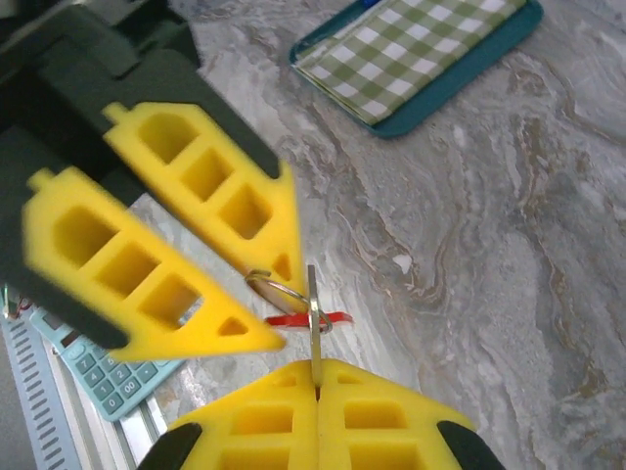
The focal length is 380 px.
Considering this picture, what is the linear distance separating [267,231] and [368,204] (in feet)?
1.19

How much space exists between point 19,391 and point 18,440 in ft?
0.16

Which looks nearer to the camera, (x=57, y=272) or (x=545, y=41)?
(x=57, y=272)

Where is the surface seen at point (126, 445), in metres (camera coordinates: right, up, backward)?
(-0.185, -0.206, -0.372)

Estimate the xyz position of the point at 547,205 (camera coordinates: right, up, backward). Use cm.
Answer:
(25.5, 3.3, -41.5)

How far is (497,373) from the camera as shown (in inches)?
14.00

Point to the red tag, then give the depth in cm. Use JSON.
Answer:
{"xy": [293, 319], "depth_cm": 9.4}

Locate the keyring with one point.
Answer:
(266, 286)

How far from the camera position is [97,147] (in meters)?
0.11

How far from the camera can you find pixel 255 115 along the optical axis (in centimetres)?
52.0

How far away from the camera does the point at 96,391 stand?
0.38 m

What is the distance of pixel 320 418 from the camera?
0.06 meters

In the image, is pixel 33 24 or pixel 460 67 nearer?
pixel 33 24

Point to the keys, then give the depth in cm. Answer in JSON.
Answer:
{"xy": [313, 304], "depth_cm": 8.0}

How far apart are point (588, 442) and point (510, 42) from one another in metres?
0.47

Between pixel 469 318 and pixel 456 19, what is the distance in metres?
0.42

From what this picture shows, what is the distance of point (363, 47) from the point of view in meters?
0.53

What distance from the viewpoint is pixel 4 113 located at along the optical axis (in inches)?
3.25

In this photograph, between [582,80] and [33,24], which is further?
[582,80]

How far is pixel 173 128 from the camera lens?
90 mm
